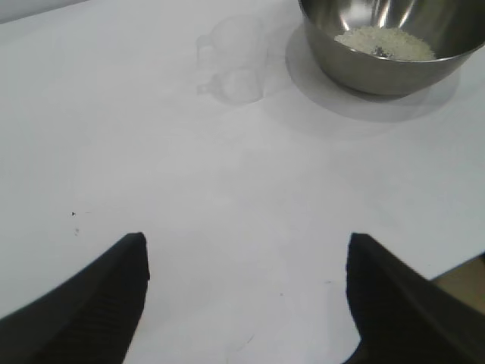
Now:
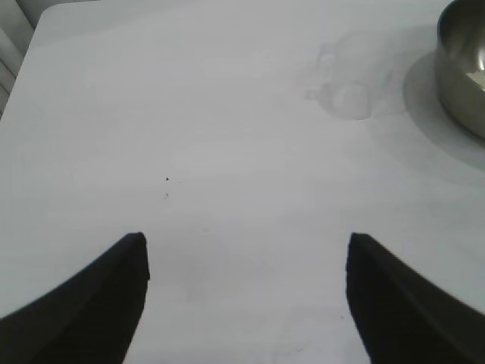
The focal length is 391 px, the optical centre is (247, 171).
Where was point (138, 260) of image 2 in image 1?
on the gripper
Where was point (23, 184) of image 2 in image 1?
out of view
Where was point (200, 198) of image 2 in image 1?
[114, 222]
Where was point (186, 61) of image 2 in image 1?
[62, 83]
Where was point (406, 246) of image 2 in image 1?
[324, 209]
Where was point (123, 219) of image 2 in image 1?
[34, 269]
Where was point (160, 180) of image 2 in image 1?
[64, 217]
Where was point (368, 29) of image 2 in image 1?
[240, 12]
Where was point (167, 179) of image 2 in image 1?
[72, 214]
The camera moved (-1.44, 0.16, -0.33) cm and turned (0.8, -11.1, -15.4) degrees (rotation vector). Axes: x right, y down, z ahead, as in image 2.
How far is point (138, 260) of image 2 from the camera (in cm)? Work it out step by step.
In image 1: it moves with the camera, so can't triangulate
Depth by eye ≈ 11.4 cm
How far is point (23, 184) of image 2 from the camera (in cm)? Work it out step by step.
In image 1: out of view, so can't triangulate
Depth by eye ≈ 40.8 cm
